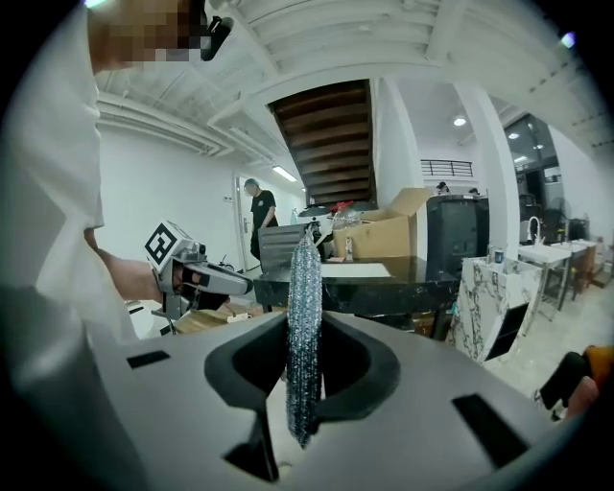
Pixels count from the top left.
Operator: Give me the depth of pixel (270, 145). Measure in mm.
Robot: Pixel (270, 145) is at a depth of 2444 millimeters.
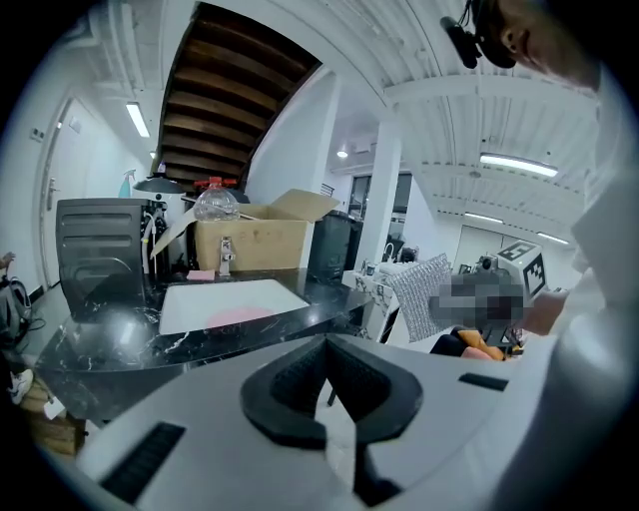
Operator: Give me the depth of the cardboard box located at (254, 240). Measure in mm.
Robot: The cardboard box located at (254, 240) is at a depth of 680 millimeters.
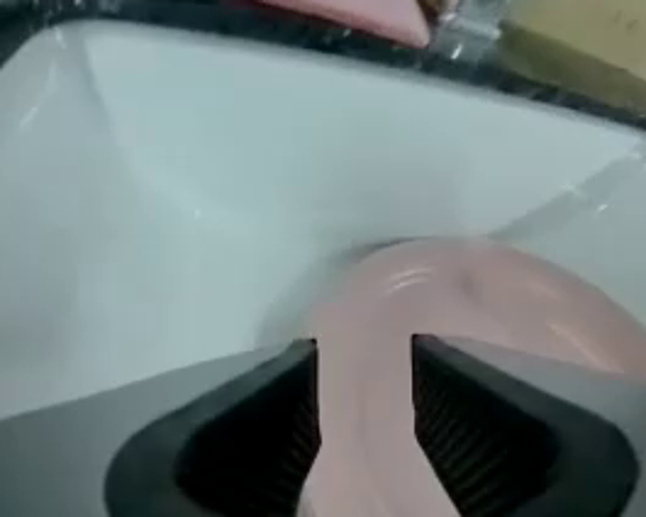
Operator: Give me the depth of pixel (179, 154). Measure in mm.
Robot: Pixel (179, 154) is at a depth of 188 millimeters.
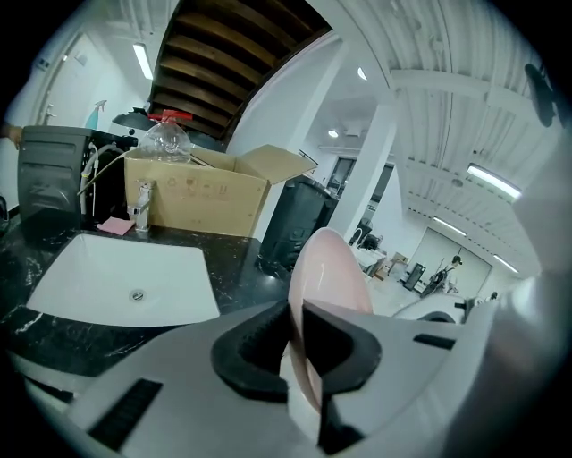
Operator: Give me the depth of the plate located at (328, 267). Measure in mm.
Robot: The plate located at (328, 267) is at a depth of 167 millimeters.
